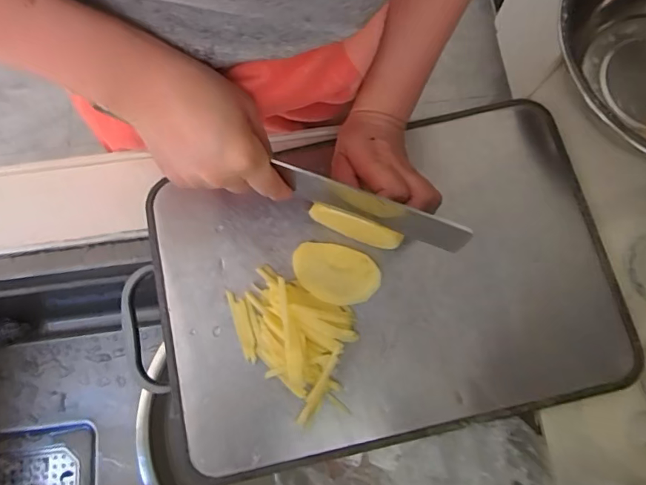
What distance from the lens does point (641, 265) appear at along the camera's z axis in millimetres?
438

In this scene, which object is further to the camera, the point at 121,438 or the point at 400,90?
the point at 121,438

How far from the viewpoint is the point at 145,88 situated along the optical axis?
289 millimetres

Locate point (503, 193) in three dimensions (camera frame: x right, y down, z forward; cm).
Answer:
(18.2, -4.9, 45.7)

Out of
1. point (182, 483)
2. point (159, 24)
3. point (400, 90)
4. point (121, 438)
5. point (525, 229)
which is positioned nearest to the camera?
point (159, 24)

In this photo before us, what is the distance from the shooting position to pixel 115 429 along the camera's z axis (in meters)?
0.626

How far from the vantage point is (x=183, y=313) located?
1.425 feet

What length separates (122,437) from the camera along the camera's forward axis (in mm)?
621

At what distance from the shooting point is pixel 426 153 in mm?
467

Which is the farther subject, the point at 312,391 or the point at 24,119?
the point at 24,119

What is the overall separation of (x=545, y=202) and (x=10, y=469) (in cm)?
75.6

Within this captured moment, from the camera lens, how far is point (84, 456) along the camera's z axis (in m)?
0.619

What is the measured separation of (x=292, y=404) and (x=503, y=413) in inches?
7.34

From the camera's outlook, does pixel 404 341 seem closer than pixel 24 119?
Yes

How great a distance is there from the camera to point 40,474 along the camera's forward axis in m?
0.615

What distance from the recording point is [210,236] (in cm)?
45.3

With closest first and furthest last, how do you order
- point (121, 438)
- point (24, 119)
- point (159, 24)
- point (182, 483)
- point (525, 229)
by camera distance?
point (159, 24)
point (525, 229)
point (182, 483)
point (121, 438)
point (24, 119)

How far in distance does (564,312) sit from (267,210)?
12.00 inches

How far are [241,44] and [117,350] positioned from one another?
19.99 inches

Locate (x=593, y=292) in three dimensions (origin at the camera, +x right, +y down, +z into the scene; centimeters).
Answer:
(25.7, 4.7, 43.0)

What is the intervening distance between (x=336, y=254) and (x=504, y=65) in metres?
1.074

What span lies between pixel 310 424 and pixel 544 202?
311 mm

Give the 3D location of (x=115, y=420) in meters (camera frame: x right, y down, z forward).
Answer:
(-0.288, 0.246, 0.629)
